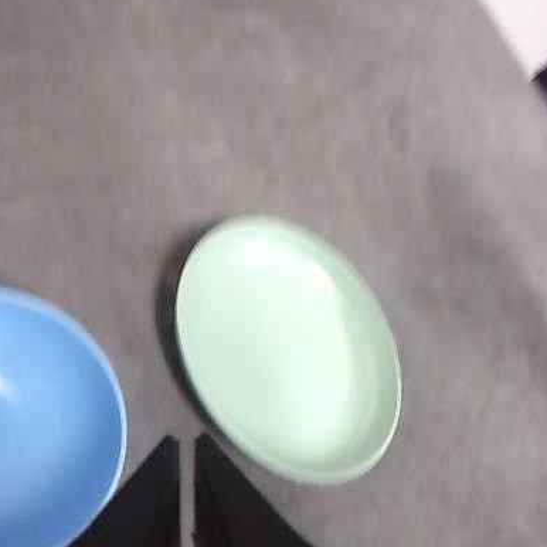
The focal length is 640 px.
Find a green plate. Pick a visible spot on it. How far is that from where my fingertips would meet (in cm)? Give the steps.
Where the fingertips would meet: at (193, 454), depth ≈ 12.3 cm
Green plate: at (285, 337), depth ≈ 48.1 cm
Ahead = object depth − fingertip depth = 48.1 − 12.3 = 35.8 cm
Right of the fingertips ≈ 7.2 cm
Down from the fingertips ≈ -0.1 cm
Total distance = √(ahead² + right² + down²) = √(35.8² + 7.2² + (-0.1)²) = 36.5 cm
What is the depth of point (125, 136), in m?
0.497
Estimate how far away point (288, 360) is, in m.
0.473
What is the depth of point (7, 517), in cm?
32.6
